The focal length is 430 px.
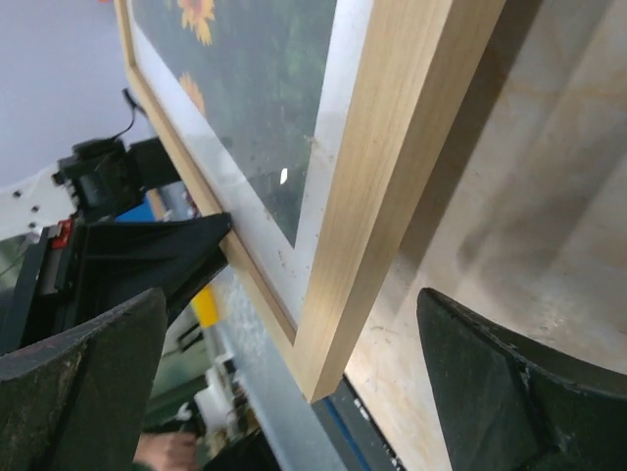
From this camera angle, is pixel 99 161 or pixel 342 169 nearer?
pixel 342 169

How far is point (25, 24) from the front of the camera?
0.612 meters

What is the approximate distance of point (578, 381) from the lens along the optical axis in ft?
0.238

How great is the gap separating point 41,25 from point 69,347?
73.0 cm

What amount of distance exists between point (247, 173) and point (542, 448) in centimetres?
17.4

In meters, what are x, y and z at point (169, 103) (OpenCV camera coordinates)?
(-0.107, -0.098, 0.311)

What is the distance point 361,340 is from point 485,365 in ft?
0.595

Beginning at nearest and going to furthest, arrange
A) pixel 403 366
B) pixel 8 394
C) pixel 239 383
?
pixel 8 394, pixel 403 366, pixel 239 383

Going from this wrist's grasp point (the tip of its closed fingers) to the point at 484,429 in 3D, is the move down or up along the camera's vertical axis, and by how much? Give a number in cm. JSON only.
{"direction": "down", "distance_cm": 2.2}

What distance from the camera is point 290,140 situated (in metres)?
0.161

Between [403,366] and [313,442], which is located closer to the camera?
[403,366]

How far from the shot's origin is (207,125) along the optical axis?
25.1 cm

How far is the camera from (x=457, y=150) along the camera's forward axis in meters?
0.142

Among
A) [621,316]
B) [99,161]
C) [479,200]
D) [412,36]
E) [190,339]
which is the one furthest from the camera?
[190,339]

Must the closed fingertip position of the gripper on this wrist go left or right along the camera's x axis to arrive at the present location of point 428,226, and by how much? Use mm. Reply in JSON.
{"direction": "right", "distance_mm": 53}

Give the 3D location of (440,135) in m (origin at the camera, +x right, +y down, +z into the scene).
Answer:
(0.031, -0.025, 0.106)

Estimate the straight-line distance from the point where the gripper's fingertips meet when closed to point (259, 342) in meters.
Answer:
0.429

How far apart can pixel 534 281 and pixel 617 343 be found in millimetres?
27

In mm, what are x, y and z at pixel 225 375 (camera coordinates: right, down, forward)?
(-184, 291, 876)

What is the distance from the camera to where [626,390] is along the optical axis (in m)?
0.066

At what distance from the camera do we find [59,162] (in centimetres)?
46.5

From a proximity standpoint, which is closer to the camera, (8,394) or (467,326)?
(8,394)

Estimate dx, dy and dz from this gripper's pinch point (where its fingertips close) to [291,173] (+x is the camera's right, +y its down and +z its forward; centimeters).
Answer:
(-0.1, -4.6, 1.8)

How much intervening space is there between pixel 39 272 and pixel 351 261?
0.518 ft

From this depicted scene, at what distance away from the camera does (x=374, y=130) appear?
109 mm

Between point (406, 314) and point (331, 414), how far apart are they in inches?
7.95

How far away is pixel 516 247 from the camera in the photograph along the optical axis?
13.4 cm
